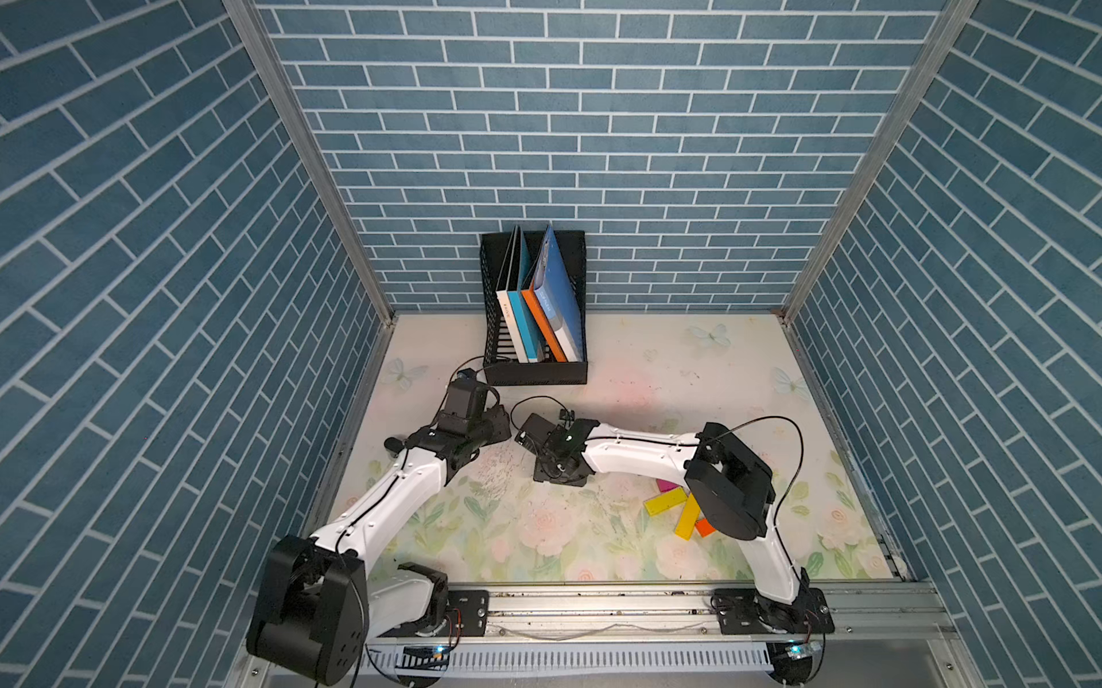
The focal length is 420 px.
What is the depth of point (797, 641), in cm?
74.4
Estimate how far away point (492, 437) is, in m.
0.781
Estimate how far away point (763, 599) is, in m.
0.662
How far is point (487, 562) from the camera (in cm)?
81.4
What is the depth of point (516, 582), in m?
0.800
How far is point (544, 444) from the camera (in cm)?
71.2
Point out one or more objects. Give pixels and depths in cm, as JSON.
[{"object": "black mesh file holder", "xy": [500, 363], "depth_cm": 112.4}, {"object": "aluminium base rail", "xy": [639, 611], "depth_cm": 76.9}, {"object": "orange book", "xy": [559, 357], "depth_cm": 101.3}, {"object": "blue folder", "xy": [554, 296], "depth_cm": 90.3}, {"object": "teal book", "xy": [524, 315], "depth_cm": 89.8}, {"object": "white book", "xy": [505, 301], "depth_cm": 86.2}]
